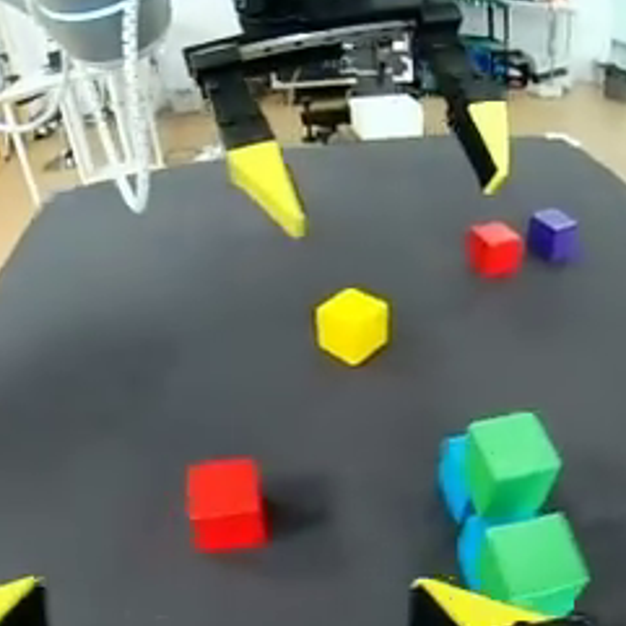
the red cube at (222, 489) grip opening	3.1 cm
the red cube at (222, 489) vs the yellow cube at (354, 315) closest	the red cube
the yellow cube at (354, 315) width estimate	4.3 cm
